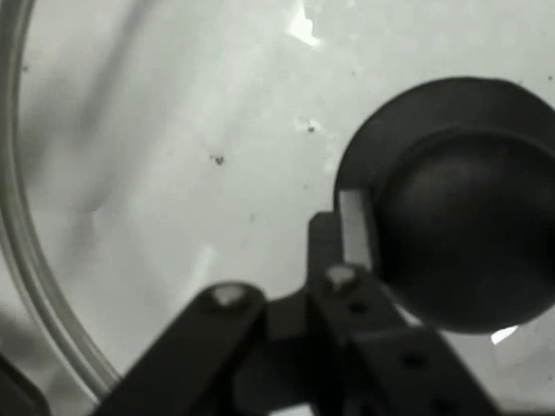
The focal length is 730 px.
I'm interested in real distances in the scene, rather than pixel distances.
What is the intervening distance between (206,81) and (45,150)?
6.7 cm

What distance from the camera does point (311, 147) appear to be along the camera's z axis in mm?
270

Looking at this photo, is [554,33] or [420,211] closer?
[420,211]

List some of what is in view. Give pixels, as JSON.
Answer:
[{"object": "glass lid", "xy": [474, 28]}]

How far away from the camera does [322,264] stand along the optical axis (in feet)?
0.460

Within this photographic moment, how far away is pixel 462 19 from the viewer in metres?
0.255

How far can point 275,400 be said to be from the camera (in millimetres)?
122

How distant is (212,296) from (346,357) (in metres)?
0.025

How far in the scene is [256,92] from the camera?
0.883 ft

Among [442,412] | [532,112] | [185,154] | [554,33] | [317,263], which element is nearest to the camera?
[442,412]

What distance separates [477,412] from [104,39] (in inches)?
8.78

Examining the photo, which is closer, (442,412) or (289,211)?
(442,412)

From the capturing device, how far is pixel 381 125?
6.81 inches

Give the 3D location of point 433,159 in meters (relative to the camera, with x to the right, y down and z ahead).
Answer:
(0.033, -0.010, 0.152)

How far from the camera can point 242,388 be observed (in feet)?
0.383

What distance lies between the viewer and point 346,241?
0.476 feet

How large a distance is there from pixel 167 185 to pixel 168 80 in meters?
0.040

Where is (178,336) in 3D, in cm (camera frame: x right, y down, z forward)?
(-1.5, 1.9, 11.2)
